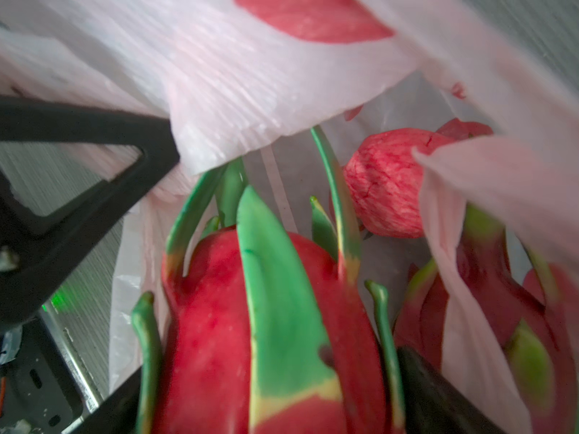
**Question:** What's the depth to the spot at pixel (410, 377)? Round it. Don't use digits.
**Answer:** eight centimetres

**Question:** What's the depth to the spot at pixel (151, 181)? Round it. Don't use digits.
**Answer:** nine centimetres

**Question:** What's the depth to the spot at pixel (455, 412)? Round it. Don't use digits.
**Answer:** six centimetres

